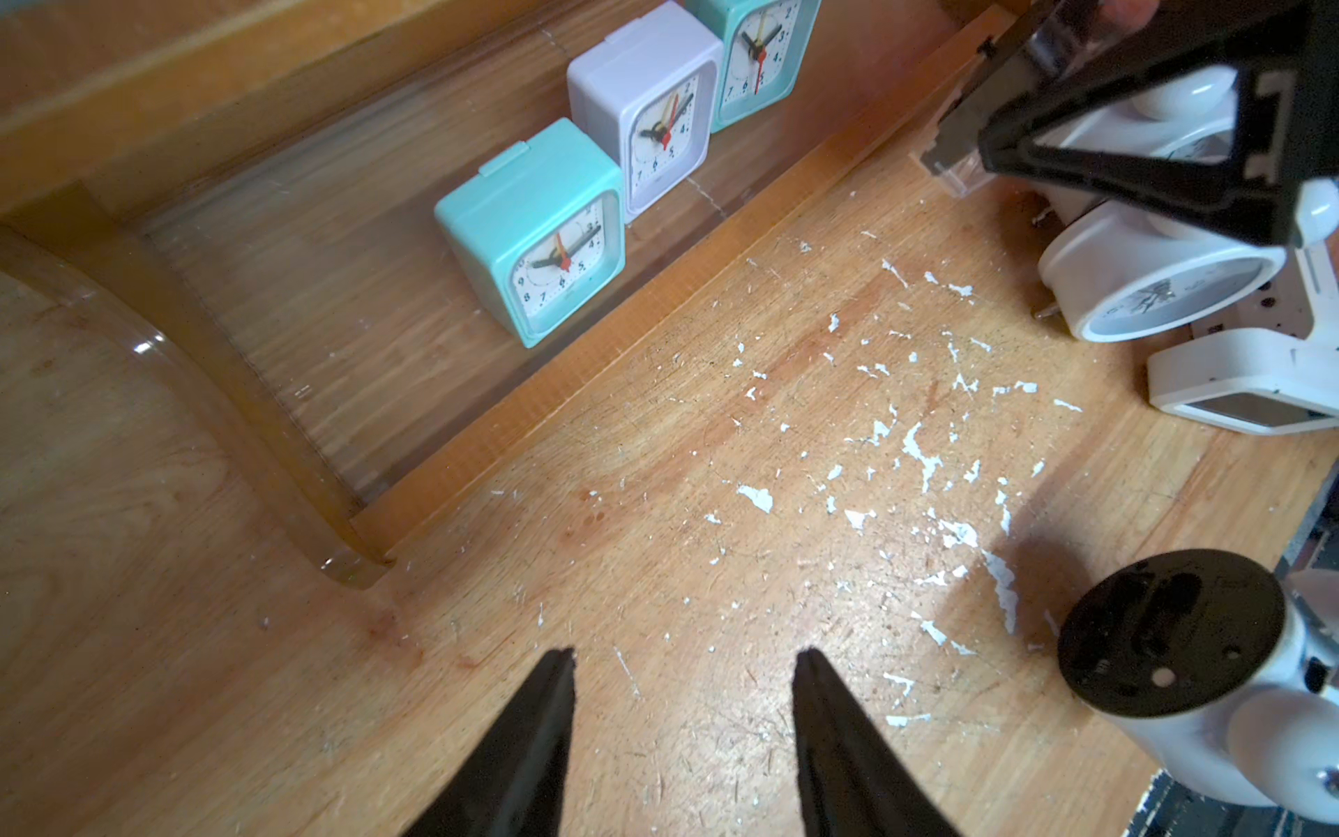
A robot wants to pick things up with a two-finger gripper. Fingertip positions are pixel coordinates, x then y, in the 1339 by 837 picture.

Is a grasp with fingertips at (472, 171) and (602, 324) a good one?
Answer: Yes

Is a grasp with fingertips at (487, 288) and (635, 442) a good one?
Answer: No

